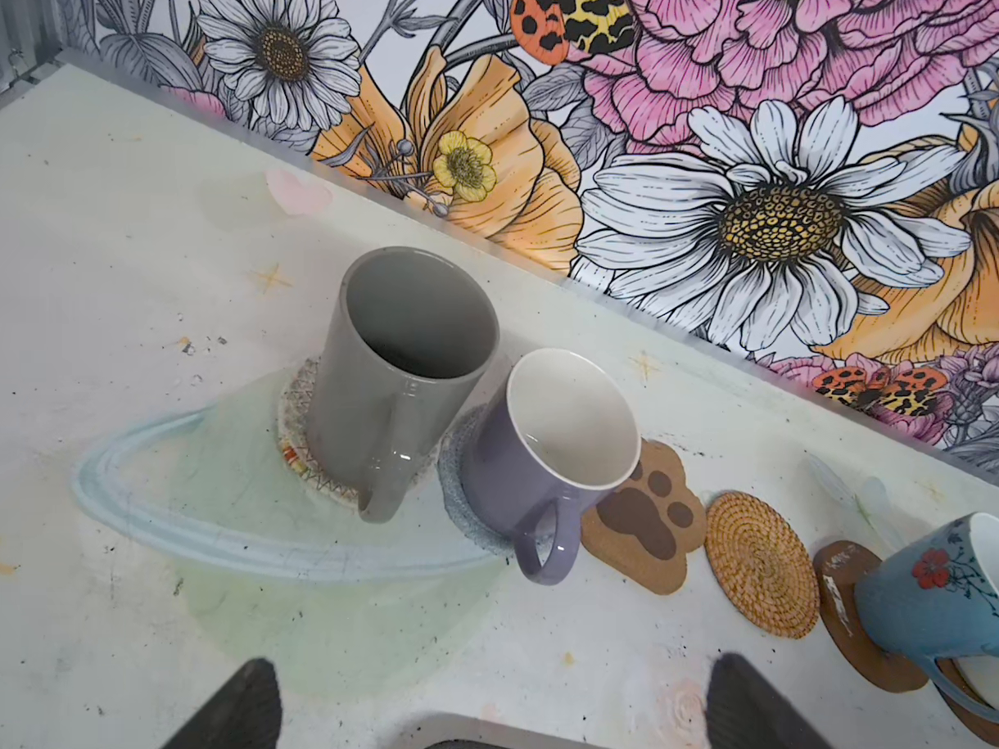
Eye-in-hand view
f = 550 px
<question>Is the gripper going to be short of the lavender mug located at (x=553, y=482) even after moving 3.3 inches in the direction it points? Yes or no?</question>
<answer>yes</answer>
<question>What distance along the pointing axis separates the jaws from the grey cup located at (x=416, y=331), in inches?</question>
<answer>9.3</answer>
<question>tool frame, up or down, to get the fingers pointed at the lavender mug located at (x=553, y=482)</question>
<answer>down</answer>
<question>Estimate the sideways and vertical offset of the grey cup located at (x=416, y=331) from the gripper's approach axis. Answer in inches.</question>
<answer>left 1.7 / down 1.3</answer>
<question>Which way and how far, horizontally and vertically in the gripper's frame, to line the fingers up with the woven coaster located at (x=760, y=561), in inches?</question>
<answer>right 8.3 / down 9.0</answer>
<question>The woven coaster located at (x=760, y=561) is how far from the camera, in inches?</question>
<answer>17.1</answer>
